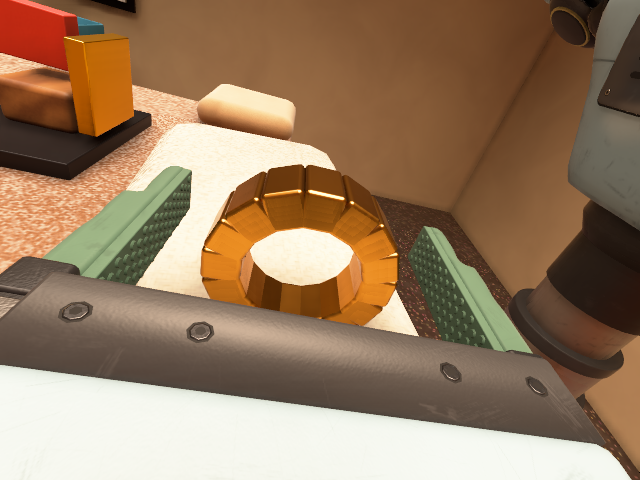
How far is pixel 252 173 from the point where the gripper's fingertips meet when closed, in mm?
165

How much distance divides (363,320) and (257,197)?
0.076 metres

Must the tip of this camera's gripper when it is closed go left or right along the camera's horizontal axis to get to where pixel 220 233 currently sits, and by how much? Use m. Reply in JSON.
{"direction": "left", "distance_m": 0.032}

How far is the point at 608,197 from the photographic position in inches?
11.30

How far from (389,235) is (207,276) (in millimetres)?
74

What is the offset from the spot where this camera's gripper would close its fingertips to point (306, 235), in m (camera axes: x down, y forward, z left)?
(0.008, 0.084, 0.005)

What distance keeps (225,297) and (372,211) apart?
72 millimetres

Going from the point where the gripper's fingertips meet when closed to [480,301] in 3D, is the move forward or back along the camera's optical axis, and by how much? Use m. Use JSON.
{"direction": "back", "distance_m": 0.040}

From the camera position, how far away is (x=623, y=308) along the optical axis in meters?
0.302

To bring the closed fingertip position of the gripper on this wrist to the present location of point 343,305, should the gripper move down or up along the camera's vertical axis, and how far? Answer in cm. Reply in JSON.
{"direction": "down", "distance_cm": 4.1}

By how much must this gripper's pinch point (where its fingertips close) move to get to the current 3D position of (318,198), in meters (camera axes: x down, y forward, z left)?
(-0.003, -0.043, -0.004)

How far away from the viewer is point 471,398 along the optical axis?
61 mm

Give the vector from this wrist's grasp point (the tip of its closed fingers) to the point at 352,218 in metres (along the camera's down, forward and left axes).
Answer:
(0.003, -0.038, -0.017)

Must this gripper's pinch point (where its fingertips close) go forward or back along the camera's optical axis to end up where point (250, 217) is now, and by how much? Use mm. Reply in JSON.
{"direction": "back", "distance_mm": 40}

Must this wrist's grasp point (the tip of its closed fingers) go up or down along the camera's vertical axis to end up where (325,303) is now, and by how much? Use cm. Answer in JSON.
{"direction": "down", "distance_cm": 4.2}

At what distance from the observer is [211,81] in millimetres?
2055

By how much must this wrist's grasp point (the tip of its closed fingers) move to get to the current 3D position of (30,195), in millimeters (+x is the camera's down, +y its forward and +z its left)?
(-32, 157, 279)

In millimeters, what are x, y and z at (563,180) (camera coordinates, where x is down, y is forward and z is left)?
(-316, 1676, -1294)

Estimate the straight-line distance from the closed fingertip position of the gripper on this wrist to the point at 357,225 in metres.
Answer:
0.042

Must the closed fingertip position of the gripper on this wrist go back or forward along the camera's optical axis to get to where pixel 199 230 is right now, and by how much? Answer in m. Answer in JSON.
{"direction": "forward", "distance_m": 0.056}
